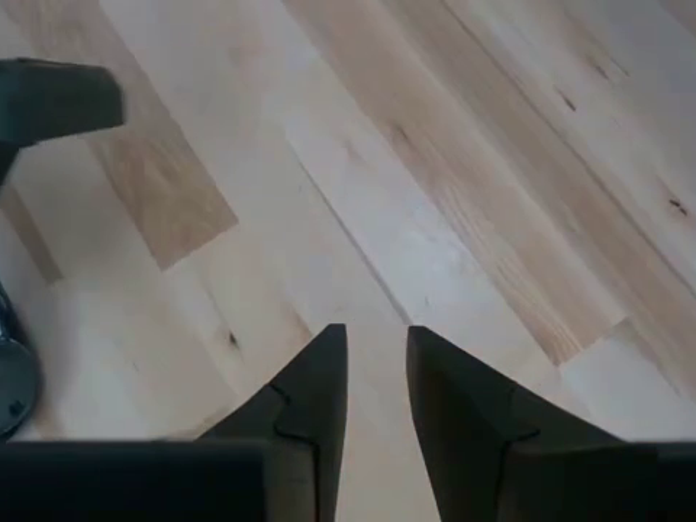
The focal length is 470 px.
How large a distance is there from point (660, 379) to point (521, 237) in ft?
0.301

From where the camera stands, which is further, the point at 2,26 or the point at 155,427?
the point at 2,26

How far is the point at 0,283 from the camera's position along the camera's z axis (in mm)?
227

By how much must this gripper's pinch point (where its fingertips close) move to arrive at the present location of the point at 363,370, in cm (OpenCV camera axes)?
(0.0, 3.2, 11.7)

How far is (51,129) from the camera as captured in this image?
14.8 centimetres

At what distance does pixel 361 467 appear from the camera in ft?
0.712

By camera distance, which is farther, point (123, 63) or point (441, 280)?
point (123, 63)

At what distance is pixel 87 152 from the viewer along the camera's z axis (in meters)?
0.251

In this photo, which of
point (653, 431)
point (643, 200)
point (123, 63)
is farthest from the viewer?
point (123, 63)

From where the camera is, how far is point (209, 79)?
0.850 ft

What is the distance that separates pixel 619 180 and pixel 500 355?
110 millimetres

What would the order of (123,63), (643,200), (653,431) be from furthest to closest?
(123,63) → (643,200) → (653,431)

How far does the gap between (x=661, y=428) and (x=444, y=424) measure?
195 millimetres

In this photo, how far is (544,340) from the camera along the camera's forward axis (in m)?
0.228

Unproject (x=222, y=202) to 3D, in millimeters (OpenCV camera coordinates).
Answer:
(-66, -31, 244)

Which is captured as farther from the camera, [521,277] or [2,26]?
[2,26]

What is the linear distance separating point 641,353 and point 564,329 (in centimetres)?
3.7

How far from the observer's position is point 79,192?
0.247 metres

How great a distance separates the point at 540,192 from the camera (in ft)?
0.797

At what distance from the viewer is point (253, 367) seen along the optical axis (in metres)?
0.227

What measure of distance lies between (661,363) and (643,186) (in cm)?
8.8

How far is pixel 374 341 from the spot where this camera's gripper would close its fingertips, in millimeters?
121

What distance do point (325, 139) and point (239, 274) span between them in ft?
0.275

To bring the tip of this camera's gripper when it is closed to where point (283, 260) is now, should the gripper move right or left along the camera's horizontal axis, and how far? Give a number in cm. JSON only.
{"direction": "left", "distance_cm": 4.0}

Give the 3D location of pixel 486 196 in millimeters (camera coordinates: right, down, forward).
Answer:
(70, -33, 243)

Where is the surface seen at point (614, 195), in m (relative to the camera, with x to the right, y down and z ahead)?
(0.135, -0.033, 0.242)

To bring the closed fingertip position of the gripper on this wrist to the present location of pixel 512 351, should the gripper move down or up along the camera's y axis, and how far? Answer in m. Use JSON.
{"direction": "down", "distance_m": 0.023}
